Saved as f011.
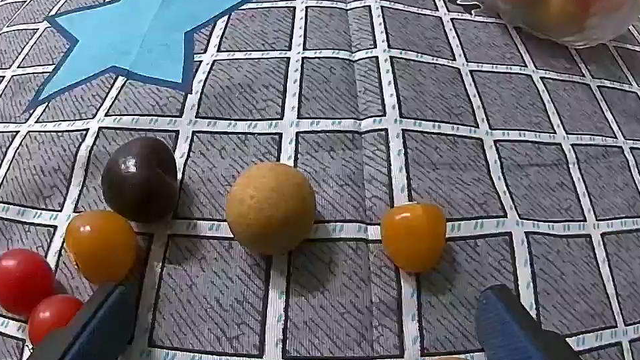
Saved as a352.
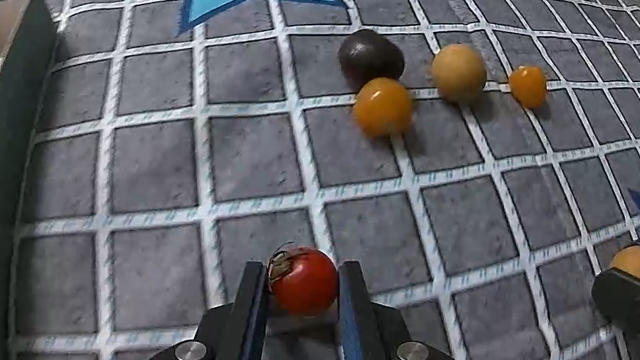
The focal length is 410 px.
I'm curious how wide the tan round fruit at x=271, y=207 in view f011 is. My estimate is 25mm.
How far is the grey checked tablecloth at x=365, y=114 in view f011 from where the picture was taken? It's roughly 155mm from the lens.
